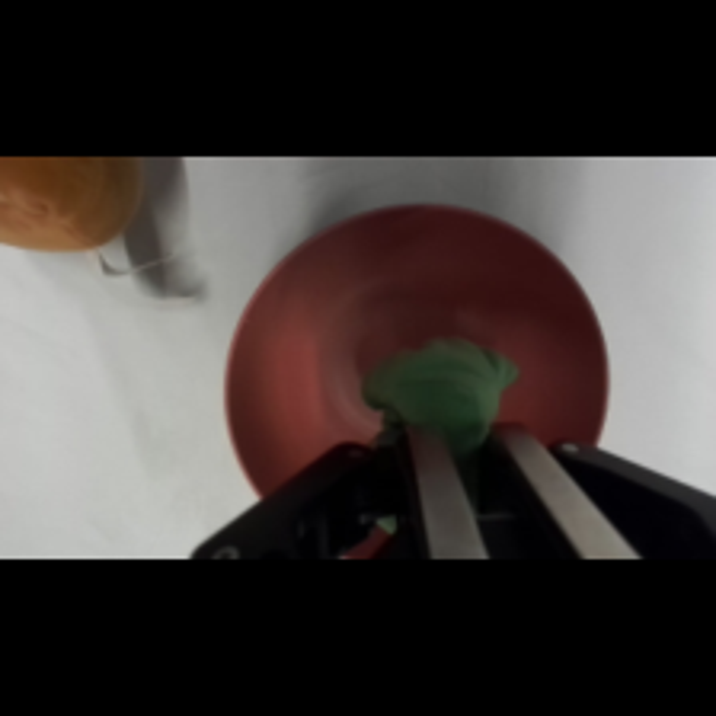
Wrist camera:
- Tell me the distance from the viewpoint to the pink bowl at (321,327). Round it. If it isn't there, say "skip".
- 21 centimetres
